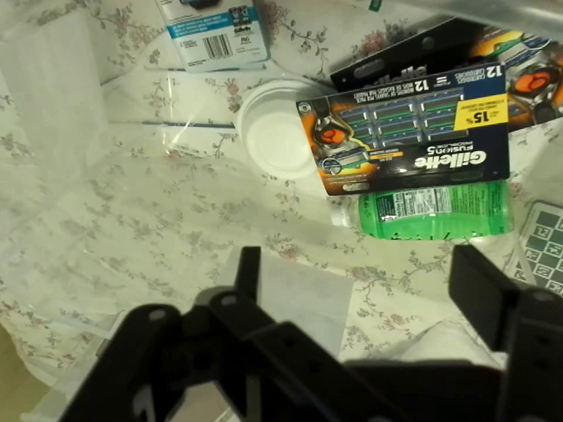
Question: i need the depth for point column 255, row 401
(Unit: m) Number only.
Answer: 0.100

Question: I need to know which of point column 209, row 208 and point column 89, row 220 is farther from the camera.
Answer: point column 89, row 220

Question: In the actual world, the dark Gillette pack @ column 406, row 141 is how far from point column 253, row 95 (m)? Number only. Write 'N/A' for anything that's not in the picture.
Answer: 0.183

